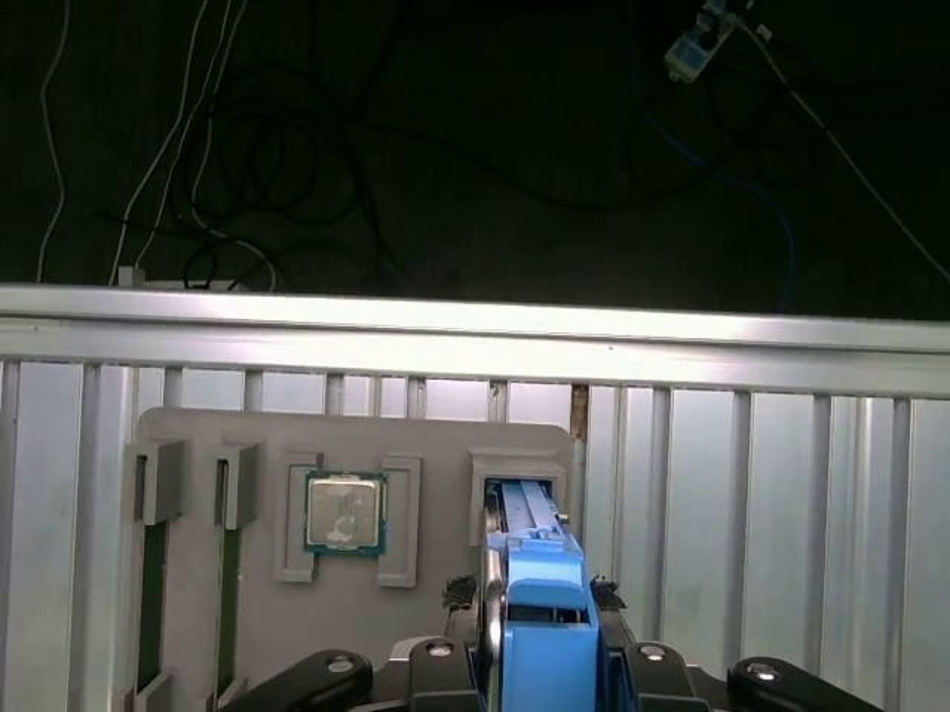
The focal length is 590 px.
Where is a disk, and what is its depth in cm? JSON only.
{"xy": [533, 542], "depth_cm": 15.2}
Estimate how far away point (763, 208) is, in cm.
112.1
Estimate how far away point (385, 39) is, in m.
1.114
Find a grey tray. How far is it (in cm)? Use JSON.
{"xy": [224, 430], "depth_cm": 27.6}
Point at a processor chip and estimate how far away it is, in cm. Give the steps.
Position in the image: (345, 513)
Endpoints: (343, 553), (345, 473)
Apparent size = √((345 - 343)² + (553 - 473)²) = 80 px
True size ≈ 3.7 cm
Distance from the camera = focal length · true size / apparent size = 590 · 3.7 / 80 = 27.3 cm
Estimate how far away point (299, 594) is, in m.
0.277
